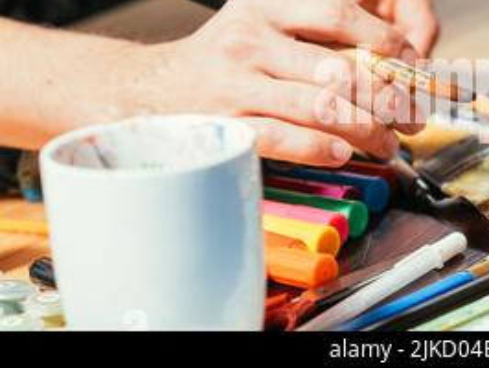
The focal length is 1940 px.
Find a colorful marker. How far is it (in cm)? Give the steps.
Location: (352, 179)
Edge pixels: (267, 164), (388, 195)
Apparent size = √((388 − 267)² + (195 − 164)²) = 125 px
Actual size ≈ 6.0 cm
Depth = focal length × actual size ÷ apparent size = 1940 × 6.0 ÷ 125 = 93.1 cm
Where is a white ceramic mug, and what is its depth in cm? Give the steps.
Location: (157, 225)
Edge pixels: (46, 146), (263, 300)
Apparent size = √((263 − 46)² + (300 − 146)²) = 266 px
Actual size ≈ 10.3 cm
Depth = focal length × actual size ÷ apparent size = 1940 × 10.3 ÷ 266 = 75.1 cm
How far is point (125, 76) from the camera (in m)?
0.938
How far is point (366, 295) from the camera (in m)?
0.836
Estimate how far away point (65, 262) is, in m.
0.753
